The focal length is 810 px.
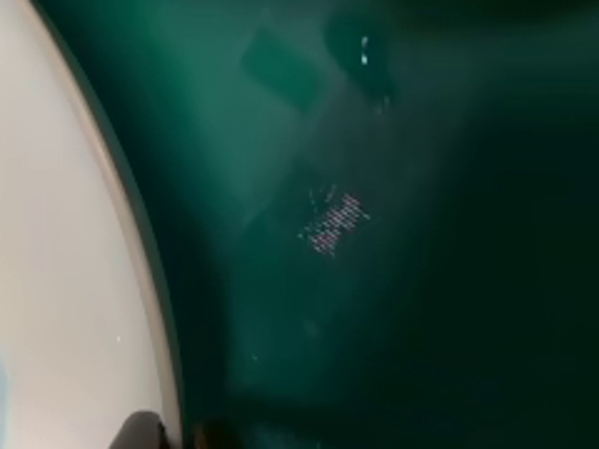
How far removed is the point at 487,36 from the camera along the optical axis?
95 mm

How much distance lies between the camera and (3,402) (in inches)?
4.40

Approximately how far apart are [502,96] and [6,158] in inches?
2.49

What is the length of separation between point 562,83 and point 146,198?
0.052 m

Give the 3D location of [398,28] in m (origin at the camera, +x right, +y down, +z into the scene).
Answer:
(0.011, -0.023, 0.097)

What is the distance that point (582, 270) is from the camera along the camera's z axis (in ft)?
0.318

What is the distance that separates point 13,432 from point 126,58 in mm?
55

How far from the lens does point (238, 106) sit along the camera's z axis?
10.3cm

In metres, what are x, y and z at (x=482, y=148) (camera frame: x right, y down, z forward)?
(0.021, -0.009, 0.097)

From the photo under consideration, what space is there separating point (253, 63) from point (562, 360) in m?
0.050

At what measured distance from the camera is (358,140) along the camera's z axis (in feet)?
0.328

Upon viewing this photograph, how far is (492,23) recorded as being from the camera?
9.4cm

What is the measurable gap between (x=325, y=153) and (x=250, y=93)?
12 millimetres

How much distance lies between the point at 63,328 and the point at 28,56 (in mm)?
37

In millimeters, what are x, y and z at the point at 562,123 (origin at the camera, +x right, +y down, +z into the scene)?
(29, -11, 95)

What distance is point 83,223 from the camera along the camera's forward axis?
0.104 meters

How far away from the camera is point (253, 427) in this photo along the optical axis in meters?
0.110

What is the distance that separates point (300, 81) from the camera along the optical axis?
0.329ft
